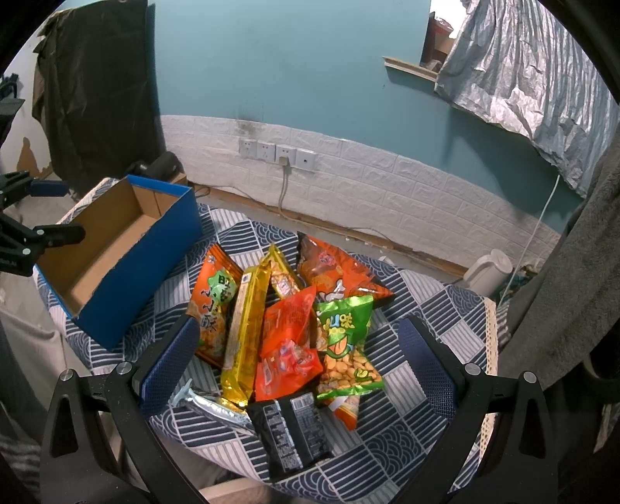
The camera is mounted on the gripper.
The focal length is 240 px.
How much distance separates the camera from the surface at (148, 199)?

46.0 centimeters, roughly.

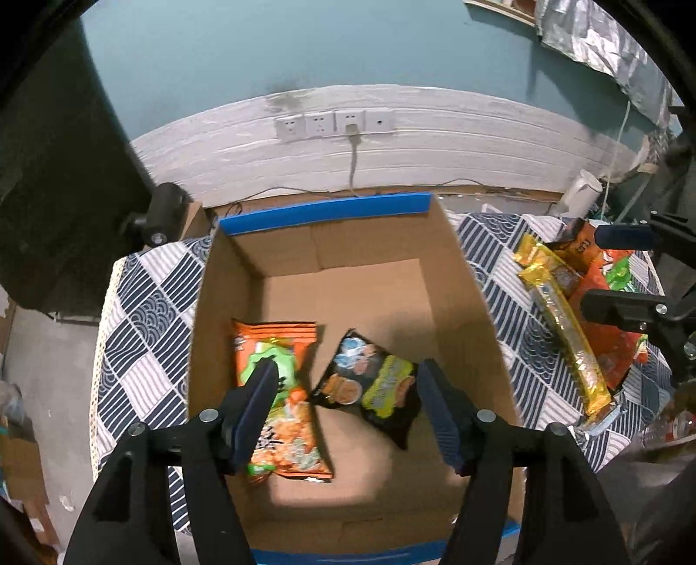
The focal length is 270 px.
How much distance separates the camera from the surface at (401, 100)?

59.2 centimeters, roughly.

